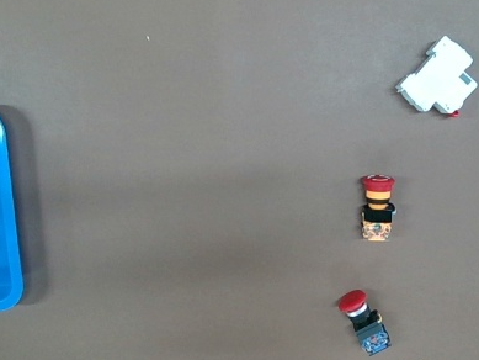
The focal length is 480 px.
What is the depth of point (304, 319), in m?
0.633
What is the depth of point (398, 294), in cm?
62.1
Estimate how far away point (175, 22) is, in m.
0.570
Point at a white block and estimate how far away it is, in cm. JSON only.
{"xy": [436, 75], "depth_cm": 53.7}
